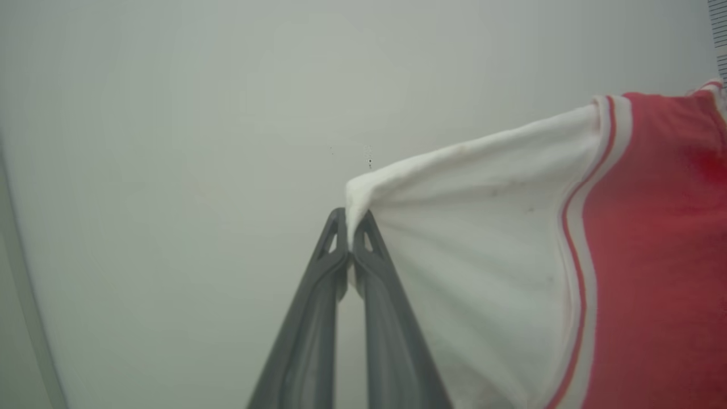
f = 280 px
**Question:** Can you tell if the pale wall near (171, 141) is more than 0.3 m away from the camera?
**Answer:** Yes

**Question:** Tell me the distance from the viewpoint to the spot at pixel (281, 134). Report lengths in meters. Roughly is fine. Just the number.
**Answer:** 0.57

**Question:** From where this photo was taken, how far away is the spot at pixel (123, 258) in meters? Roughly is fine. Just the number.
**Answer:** 0.56

